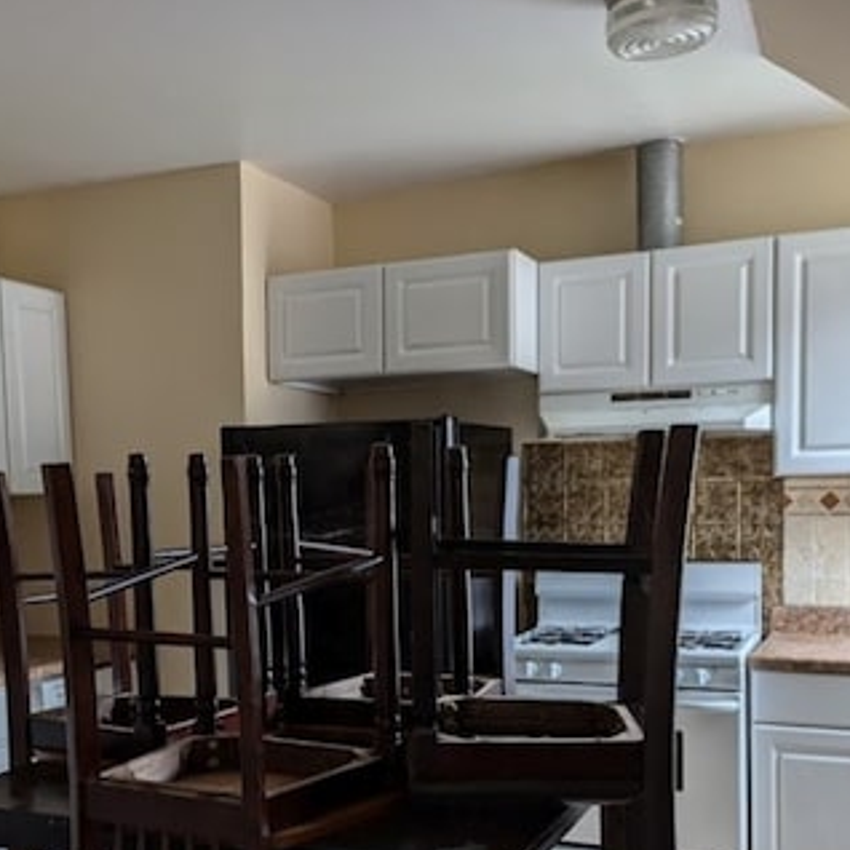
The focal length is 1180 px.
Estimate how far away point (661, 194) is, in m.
3.805
